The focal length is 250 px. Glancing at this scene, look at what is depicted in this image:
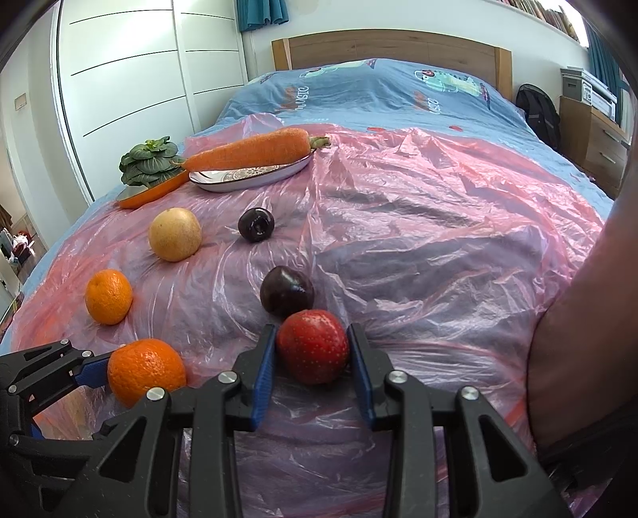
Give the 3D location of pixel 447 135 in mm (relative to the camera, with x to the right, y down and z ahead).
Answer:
(232, -224, 326)

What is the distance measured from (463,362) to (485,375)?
14 mm

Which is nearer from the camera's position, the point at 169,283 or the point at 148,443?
the point at 148,443

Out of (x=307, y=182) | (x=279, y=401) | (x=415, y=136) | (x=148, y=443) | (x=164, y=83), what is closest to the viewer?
(x=148, y=443)

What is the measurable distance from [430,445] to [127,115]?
49.72 inches

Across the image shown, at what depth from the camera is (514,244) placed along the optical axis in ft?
0.403

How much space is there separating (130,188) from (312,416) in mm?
501

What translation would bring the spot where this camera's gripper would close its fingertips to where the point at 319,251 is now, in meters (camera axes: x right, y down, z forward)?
(0.004, -0.047, 0.024)

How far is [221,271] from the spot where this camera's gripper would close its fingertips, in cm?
7.8

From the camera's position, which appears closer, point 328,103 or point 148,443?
point 148,443

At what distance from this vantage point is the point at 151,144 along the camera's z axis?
0.317 metres

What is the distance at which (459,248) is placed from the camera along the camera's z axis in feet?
0.436

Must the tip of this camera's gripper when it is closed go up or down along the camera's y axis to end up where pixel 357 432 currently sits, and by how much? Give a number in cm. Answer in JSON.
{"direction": "down", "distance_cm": 3.0}

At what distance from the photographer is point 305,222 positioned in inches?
7.20

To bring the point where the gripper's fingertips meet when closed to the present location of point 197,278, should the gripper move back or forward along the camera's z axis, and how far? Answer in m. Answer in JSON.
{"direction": "forward", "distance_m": 0.030}

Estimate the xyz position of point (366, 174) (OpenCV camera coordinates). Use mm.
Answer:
(57, -95, 236)

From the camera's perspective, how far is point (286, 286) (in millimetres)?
125

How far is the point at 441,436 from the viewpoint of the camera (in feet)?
0.243

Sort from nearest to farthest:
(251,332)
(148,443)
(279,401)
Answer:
1. (148,443)
2. (279,401)
3. (251,332)

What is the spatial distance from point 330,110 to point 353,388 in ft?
2.834

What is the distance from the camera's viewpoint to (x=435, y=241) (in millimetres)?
139

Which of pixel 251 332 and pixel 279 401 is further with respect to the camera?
pixel 251 332

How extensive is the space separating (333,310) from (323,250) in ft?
0.140

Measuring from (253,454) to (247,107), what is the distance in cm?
115.6

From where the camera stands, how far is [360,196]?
0.647 feet

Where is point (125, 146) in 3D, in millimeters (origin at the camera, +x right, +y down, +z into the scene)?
(-804, -524, 733)

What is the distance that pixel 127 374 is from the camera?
8.4 cm
